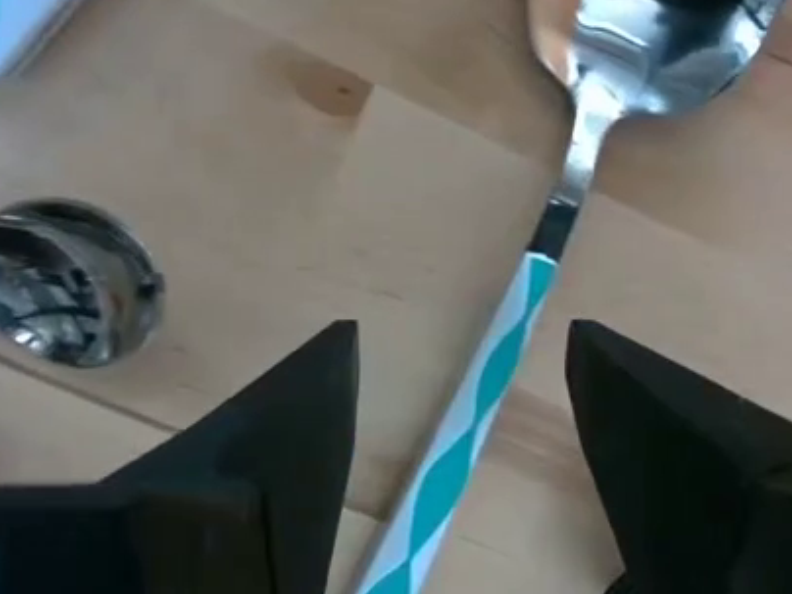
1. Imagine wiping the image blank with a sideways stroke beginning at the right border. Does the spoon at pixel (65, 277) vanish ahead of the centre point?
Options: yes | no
no
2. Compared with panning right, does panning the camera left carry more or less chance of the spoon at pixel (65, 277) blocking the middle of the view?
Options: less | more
more
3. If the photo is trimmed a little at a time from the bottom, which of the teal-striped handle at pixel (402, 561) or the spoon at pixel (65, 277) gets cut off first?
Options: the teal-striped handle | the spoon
the teal-striped handle
